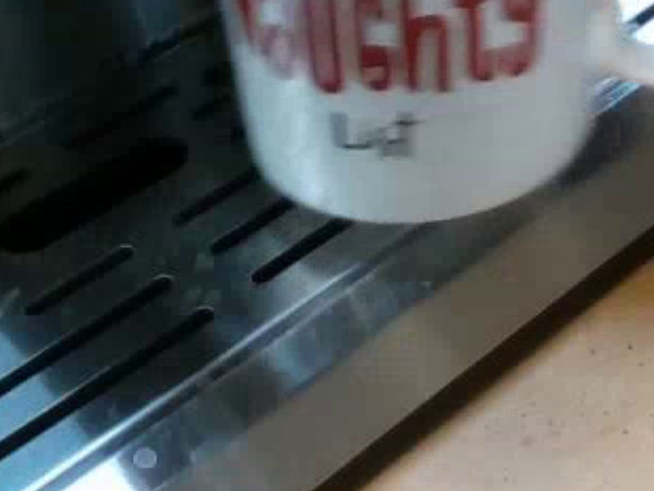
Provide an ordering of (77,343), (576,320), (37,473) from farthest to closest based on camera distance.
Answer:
(576,320) → (77,343) → (37,473)

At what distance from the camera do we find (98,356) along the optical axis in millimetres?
279

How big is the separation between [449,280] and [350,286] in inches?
0.93

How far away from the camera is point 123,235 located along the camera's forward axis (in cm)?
30.8

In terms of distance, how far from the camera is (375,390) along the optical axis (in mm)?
289

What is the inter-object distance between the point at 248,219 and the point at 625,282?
0.113 meters

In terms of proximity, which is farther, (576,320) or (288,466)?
(576,320)

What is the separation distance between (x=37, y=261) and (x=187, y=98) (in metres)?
0.070

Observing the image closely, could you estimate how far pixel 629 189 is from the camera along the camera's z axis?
32.8 cm

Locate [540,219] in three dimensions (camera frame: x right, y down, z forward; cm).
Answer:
(5.1, -0.6, 30.9)

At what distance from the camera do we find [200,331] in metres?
0.282

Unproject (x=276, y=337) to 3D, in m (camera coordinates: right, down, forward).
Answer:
(-0.011, 0.020, 0.279)

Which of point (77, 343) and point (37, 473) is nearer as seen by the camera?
point (37, 473)

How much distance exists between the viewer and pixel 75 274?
29.9cm

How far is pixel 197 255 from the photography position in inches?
11.82

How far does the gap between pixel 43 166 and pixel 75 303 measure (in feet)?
0.179

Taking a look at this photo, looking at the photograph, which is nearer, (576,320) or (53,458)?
(53,458)

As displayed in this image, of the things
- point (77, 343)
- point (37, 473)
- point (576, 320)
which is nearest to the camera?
point (37, 473)

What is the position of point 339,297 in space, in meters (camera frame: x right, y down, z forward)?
(0.003, 0.012, 0.286)

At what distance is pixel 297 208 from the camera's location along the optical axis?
0.310 metres

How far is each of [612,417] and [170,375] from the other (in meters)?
0.116

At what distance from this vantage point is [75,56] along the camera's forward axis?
0.349 m

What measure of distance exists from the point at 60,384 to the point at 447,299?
0.089 m
